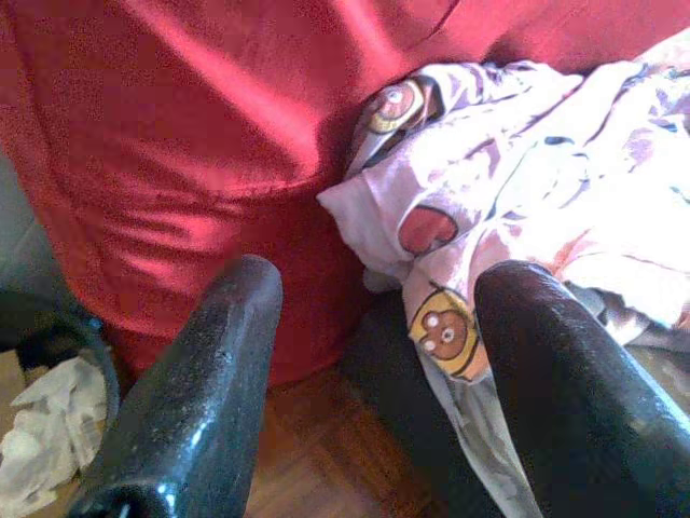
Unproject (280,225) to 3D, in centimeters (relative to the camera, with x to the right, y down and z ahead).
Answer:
(-6.7, -3.4, 43.7)

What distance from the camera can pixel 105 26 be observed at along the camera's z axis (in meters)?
0.192

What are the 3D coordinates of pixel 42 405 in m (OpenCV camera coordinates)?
(-0.368, 0.177, 0.519)

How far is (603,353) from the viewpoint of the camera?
0.065 metres

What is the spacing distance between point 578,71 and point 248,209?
0.493 metres

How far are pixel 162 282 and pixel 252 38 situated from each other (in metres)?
0.271

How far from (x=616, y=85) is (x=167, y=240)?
1.898 feet

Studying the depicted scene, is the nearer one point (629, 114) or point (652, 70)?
point (629, 114)

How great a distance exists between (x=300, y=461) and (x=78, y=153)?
580 mm

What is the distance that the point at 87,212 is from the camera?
0.320m

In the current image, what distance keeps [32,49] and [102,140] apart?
6.5 centimetres

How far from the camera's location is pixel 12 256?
46.7 centimetres

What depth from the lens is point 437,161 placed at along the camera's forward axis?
1.324 ft

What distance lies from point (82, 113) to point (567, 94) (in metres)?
0.478

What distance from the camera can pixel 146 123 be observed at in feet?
0.834

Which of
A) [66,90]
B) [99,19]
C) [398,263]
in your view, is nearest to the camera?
[99,19]

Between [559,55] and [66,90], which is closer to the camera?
[66,90]

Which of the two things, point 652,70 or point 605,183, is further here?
point 652,70

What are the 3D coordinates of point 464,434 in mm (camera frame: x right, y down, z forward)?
(137, 206, 506)

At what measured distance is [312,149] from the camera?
368 mm

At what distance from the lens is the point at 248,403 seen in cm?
7.1

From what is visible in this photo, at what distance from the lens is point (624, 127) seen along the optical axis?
0.538 metres

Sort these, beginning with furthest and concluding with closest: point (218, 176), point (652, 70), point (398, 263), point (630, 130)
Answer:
point (652, 70)
point (630, 130)
point (398, 263)
point (218, 176)
